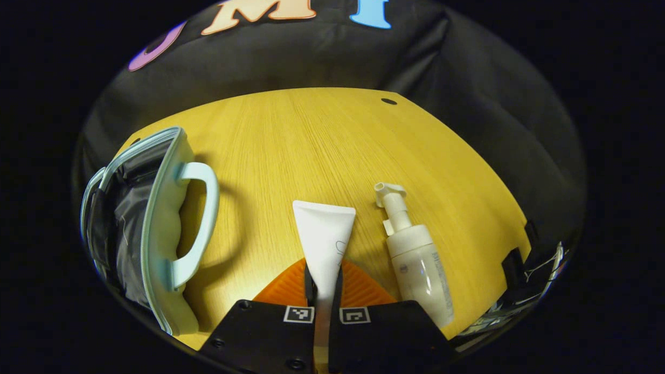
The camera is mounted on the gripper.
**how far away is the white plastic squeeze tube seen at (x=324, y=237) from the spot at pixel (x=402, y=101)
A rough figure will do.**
618 mm

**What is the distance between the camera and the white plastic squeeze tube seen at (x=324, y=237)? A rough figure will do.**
133 mm

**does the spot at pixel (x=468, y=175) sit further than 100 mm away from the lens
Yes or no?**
yes

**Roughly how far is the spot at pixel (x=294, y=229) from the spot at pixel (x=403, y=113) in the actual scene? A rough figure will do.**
458 mm

